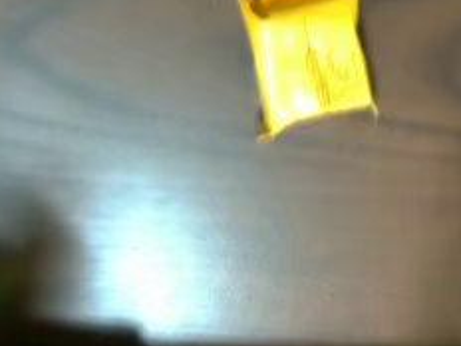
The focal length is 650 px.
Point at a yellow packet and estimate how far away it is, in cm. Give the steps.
Position in the image: (301, 16)
Edge pixels: (254, 59), (358, 43)
Size in pixels = √((358 - 254)² + (59 - 43)²) = 105 px
True size ≈ 4.7 cm
Distance = focal length · true size / size in pixels = 650 · 4.7 / 105 = 29.1 cm
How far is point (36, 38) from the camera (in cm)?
30.4
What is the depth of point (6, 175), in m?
0.318
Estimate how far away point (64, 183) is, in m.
0.320
